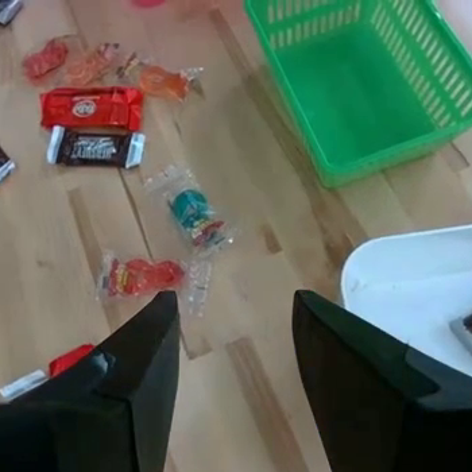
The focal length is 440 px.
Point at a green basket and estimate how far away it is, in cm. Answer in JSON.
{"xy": [386, 88], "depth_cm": 32.8}
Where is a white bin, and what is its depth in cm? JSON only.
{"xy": [421, 277], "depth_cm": 27.9}
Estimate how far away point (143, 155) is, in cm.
34.3
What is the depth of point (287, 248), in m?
0.30
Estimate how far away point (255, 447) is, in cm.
26.7
